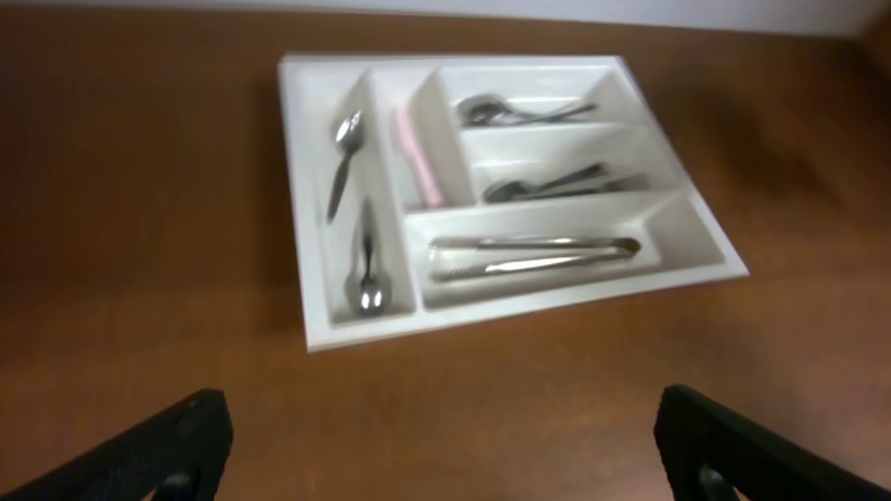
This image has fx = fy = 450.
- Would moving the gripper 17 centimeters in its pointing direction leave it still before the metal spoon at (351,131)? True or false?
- true
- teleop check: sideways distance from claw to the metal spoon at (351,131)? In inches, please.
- left 4.1 inches
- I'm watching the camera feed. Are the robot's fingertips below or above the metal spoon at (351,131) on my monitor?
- below
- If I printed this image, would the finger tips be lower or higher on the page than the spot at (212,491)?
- higher
